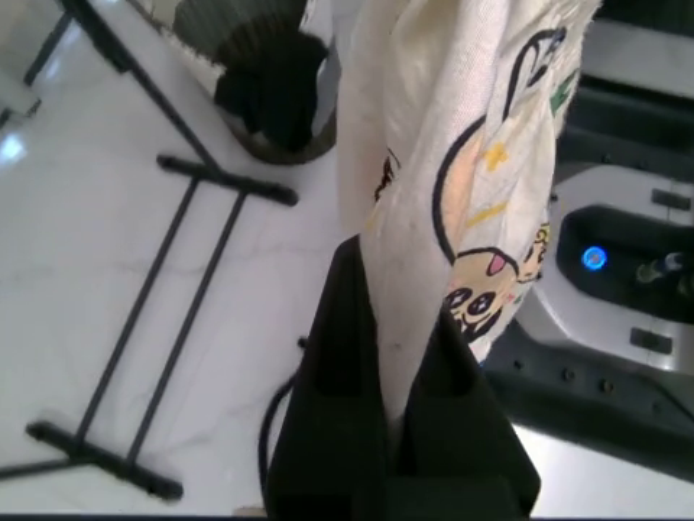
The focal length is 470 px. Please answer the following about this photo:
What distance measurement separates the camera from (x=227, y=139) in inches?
49.22

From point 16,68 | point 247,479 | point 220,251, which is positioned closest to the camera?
point 247,479

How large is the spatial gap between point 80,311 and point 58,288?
0.319ft

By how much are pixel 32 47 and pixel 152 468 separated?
1.286 metres

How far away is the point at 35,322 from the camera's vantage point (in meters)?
1.155

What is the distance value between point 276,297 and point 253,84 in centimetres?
50.8

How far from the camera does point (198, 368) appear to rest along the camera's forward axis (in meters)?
1.062

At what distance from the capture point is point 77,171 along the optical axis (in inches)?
50.58

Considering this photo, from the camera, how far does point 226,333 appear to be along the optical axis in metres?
1.082

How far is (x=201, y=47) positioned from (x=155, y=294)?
23.95 inches

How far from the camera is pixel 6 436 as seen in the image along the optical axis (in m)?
1.069

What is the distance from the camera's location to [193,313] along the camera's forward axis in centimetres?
110.5

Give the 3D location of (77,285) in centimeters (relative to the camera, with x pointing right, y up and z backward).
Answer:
(-69.2, -6.5, -117.2)

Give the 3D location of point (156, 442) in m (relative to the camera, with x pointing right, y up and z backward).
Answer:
(-0.422, -0.403, -1.018)

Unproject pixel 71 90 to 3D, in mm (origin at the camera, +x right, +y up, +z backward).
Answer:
(-833, 514, -1378)

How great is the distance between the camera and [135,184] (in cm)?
124.7

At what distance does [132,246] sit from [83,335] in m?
0.247

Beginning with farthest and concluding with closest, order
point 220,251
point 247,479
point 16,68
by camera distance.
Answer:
point 16,68 > point 220,251 > point 247,479

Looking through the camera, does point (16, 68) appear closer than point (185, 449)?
No

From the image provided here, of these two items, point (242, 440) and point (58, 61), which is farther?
point (58, 61)

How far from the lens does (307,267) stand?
1.112 meters

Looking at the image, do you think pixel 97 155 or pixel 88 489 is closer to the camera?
pixel 88 489

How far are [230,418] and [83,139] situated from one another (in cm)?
91.0
